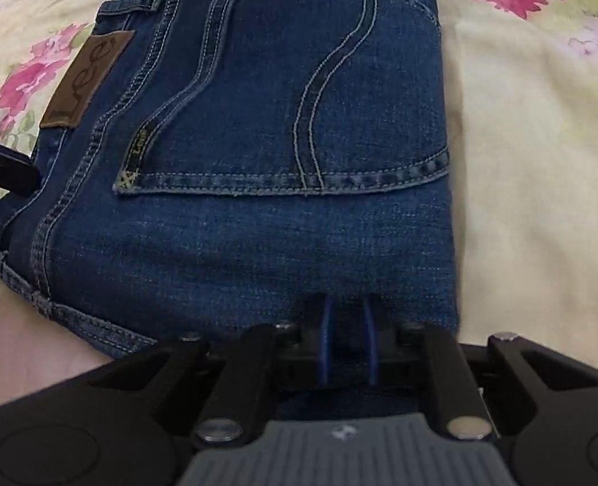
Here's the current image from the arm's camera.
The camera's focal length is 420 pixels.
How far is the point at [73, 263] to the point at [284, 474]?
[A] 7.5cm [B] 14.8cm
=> [B] 14.8cm
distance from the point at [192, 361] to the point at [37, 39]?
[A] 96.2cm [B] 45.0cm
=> [B] 45.0cm
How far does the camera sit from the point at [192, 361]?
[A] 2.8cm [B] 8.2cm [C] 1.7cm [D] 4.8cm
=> [B] 8.2cm
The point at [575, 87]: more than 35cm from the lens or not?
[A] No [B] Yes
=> [A] No
